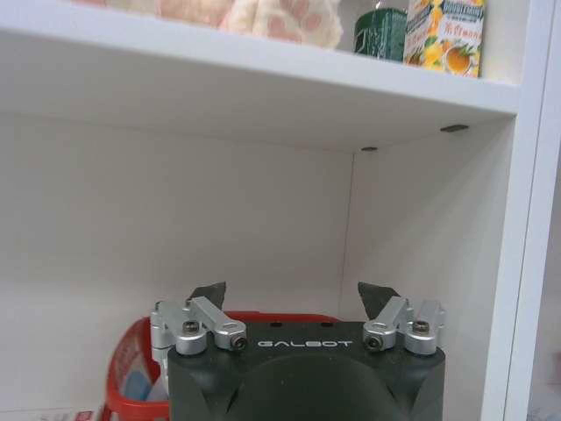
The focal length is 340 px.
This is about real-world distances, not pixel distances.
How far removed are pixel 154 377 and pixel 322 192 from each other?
290 mm

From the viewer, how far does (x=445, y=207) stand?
27.5cm

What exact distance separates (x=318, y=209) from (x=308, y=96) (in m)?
0.240

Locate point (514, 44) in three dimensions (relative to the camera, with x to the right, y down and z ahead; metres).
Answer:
(0.156, -0.111, 0.224)

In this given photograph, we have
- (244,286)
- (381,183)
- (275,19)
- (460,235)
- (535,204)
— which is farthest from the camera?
(244,286)

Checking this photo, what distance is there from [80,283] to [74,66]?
0.895ft

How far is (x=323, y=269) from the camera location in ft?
1.478

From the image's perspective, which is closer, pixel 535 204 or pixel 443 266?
pixel 535 204

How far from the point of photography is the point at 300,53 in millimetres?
182

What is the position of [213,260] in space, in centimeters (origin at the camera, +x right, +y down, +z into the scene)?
(-7.7, 5.9, 41.6)

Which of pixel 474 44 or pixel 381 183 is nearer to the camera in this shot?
pixel 474 44

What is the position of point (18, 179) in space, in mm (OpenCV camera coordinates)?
(-277, -36, 364)

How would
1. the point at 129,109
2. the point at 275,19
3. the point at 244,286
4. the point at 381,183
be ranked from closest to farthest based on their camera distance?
the point at 275,19, the point at 129,109, the point at 381,183, the point at 244,286

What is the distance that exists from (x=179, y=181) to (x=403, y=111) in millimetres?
263

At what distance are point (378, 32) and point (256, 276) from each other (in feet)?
0.967

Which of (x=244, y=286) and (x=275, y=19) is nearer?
(x=275, y=19)

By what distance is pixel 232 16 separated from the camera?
20.8 cm

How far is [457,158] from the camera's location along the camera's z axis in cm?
26.6

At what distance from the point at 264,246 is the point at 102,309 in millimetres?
201

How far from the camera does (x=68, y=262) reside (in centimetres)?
38.0

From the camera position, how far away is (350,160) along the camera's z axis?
0.448 metres

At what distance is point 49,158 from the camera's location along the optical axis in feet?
1.209

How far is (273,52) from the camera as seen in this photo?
0.179 metres
